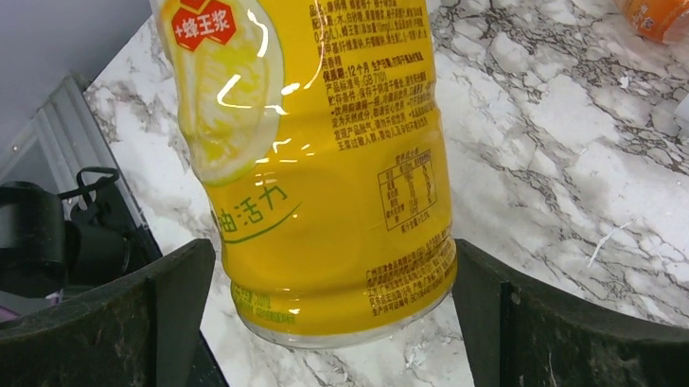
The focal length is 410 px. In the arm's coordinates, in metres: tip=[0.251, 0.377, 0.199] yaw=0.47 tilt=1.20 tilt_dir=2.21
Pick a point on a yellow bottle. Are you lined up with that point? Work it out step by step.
Yellow bottle: pixel (297, 43)
Spot straight below the gripper: (327, 247)
Offset right in the picture ≈ 0.028 m (as if seen from straight overhead; perspective puts the point's pixel left of the landing spot)
Offset up in the picture ≈ 0.029 m
Picture right, in the arm's axes = (cos(yaw), sin(yaw)) = (cos(0.47), sin(0.47)) = (0.892, 0.453)
Picture up, in the arm's axes = (-sin(yaw), cos(yaw)) = (-0.453, 0.892)
Move = offset right × picture right + offset up × picture up = 0.028 × (0.892, 0.453) + 0.029 × (-0.453, 0.892) = (0.012, 0.039) m
Target = tip + move = (0.251, 0.377) + (0.012, 0.039) = (0.263, 0.416) m
Length of the move = √(0.012² + 0.039²) = 0.041 m
Lined up (within 0.02 m)? 0.041 ≥ 0.02, so no
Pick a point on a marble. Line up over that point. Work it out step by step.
Marble: pixel (598, 196)
Spot straight below the gripper: (327, 247)
Offset right in the picture ≈ 0.118 m
Offset up in the picture ≈ 0.052 m
Picture right, in the arm's axes = (cos(yaw), sin(yaw)) = (cos(0.47), sin(0.47)) = (0.892, 0.453)
Picture up, in the arm's axes = (-sin(yaw), cos(yaw)) = (-0.453, 0.892)
Move = offset right × picture right + offset up × picture up = 0.118 × (0.892, 0.453) + 0.052 × (-0.453, 0.892) = (0.082, 0.100) m
Target = tip + move = (0.251, 0.377) + (0.082, 0.100) = (0.333, 0.477) m
Length of the move = √(0.082² + 0.100²) = 0.129 m
Lined up before moving (within 0.02 m)? 0.129 ≥ 0.02, so no
